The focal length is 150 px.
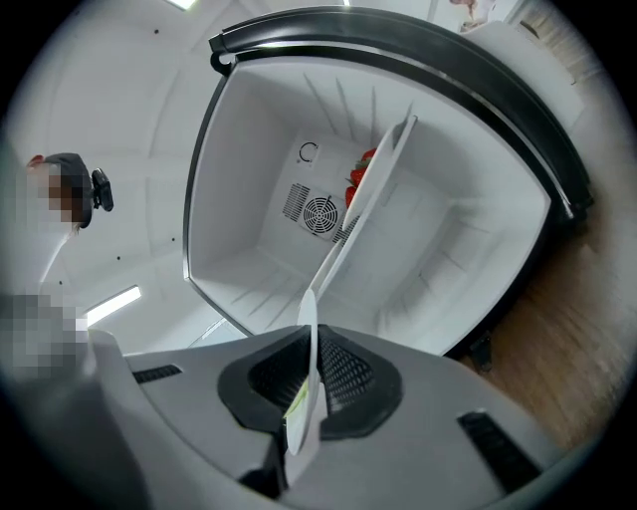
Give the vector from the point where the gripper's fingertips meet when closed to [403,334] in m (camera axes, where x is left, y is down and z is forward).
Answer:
(-0.157, 0.093, 0.120)

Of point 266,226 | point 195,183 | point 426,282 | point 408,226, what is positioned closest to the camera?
point 195,183

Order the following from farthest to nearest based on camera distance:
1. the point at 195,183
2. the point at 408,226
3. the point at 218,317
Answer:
the point at 218,317 > the point at 408,226 > the point at 195,183

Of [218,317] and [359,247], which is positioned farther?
[218,317]

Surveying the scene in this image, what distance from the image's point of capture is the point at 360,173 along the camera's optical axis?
179 millimetres

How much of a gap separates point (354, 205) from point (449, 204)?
0.272 m

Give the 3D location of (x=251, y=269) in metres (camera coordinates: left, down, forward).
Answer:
(0.166, 0.043, 0.347)

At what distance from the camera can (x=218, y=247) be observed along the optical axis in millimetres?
285

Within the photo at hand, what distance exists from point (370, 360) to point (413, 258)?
0.315 metres

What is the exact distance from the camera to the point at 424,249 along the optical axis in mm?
296

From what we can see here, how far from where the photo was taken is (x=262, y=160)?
10.60 inches

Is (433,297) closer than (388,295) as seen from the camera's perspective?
Yes

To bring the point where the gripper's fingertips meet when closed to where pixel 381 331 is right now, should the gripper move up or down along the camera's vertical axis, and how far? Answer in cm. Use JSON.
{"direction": "down", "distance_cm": 12.0}

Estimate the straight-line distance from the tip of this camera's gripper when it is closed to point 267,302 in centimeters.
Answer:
21.3

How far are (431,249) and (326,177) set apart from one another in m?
0.282

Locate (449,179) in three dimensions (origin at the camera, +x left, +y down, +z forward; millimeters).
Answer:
(-225, -125, 196)

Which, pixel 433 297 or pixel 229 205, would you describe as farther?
pixel 229 205

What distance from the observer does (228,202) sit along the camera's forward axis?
25.3cm

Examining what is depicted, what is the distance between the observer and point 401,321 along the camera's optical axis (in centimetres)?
25.4

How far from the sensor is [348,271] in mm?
367

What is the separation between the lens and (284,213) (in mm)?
377

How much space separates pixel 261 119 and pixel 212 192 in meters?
0.154

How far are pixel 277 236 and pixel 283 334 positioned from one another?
0.345 metres

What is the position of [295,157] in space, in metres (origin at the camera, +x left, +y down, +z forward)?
(0.058, -0.227, 0.325)

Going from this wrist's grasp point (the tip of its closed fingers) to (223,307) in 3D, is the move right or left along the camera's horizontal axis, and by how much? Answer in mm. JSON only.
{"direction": "left", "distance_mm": 167}

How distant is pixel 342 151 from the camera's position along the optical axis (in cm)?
29.2

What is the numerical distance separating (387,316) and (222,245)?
0.399 m
